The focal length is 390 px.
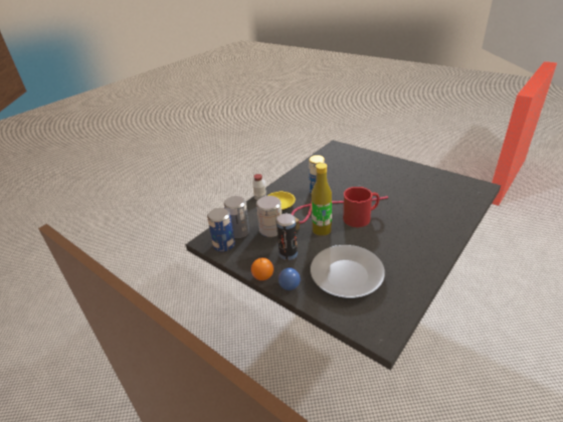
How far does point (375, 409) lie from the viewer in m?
1.576

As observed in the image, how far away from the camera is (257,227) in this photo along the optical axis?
127.0 cm

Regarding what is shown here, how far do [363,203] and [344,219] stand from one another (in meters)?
0.099

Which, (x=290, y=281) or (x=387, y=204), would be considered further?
(x=387, y=204)

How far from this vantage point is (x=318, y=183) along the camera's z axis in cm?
112.5

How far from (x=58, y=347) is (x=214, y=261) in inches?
49.45

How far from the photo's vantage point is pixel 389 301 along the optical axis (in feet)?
3.265

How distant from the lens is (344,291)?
1.019 m

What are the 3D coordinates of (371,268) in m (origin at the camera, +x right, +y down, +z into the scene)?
(0.245, 0.157, 1.078)

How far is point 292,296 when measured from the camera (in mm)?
1028

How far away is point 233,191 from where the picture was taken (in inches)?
114.82

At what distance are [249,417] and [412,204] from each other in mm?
942

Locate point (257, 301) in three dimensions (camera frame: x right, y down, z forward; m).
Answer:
(-0.122, 0.471, 2.053)

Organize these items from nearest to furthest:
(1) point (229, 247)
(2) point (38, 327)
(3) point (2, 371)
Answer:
1. (1) point (229, 247)
2. (3) point (2, 371)
3. (2) point (38, 327)

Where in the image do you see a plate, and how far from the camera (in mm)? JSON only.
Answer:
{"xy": [347, 270], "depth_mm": 1085}

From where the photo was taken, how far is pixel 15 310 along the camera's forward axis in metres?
2.105

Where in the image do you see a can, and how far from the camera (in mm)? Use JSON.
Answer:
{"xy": [220, 229], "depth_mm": 1130}

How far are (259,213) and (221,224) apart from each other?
0.125 meters
